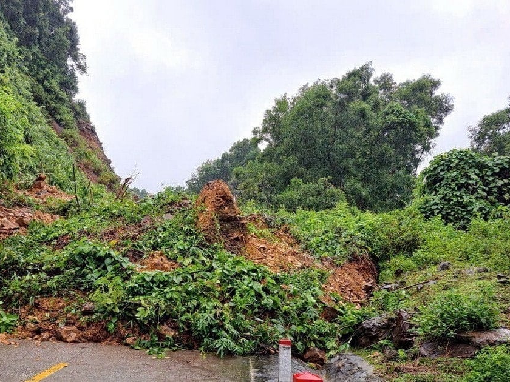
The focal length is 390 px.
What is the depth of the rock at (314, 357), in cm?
471.9
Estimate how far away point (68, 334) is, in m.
4.645
